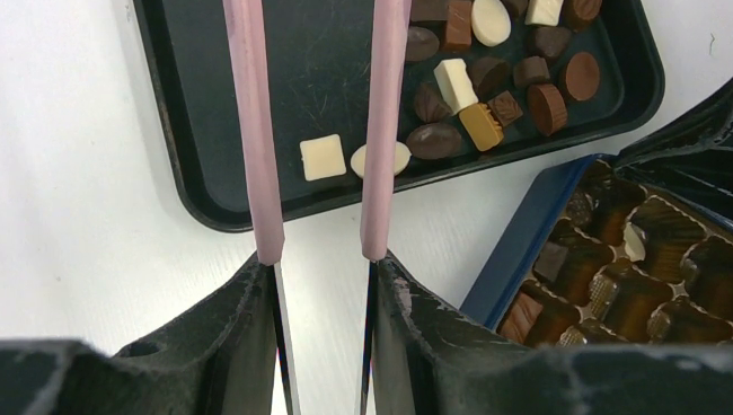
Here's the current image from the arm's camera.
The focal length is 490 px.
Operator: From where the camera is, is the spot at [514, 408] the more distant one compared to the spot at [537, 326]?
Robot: No.
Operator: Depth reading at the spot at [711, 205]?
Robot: ~27.1 cm.
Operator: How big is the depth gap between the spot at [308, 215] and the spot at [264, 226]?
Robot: ~22.3 cm.
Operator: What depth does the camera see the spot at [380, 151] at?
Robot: ~10.4 cm.
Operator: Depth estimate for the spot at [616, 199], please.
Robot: ~31.3 cm.
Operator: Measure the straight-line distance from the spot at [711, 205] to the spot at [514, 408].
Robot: ~28.7 cm.
